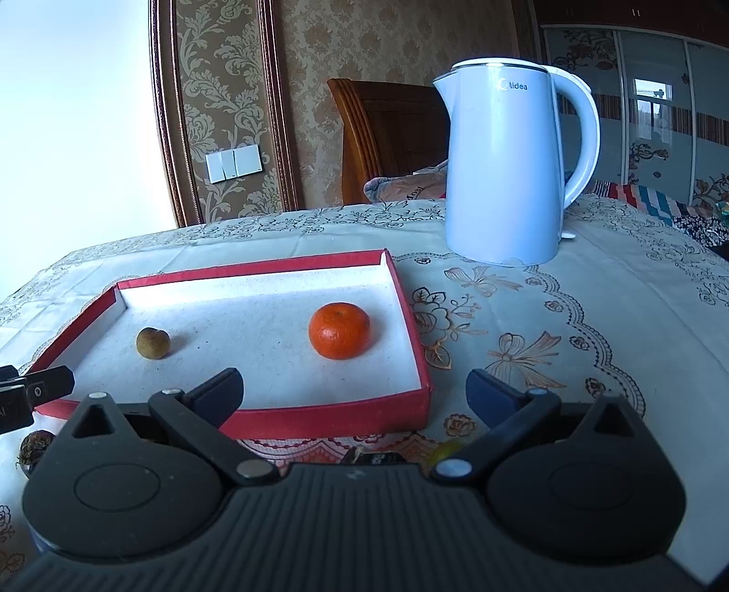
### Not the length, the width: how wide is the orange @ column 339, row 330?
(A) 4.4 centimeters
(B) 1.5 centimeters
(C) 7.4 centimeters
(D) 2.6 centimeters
A

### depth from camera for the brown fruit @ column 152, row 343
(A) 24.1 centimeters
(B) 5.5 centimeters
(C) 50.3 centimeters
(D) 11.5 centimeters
A

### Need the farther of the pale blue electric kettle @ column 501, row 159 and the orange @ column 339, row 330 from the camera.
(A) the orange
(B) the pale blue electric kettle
B

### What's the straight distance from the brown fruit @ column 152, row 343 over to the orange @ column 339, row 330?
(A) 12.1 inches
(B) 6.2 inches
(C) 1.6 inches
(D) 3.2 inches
B

